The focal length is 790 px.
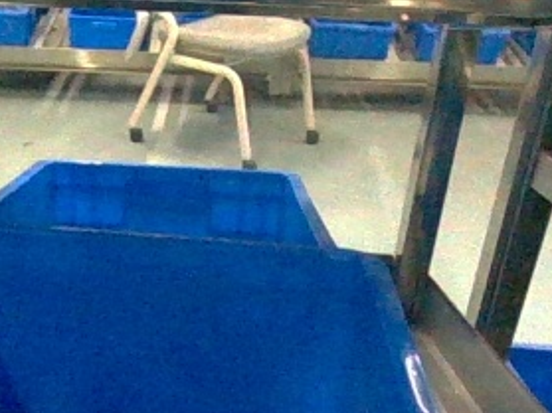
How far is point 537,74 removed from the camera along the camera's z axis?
86.8cm

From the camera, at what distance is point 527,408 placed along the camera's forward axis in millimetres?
725

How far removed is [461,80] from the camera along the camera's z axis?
38.41 inches

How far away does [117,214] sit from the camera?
1032 mm

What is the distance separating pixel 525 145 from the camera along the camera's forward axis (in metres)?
0.881

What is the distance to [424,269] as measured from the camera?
3.195ft

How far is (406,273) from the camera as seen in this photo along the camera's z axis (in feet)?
3.227
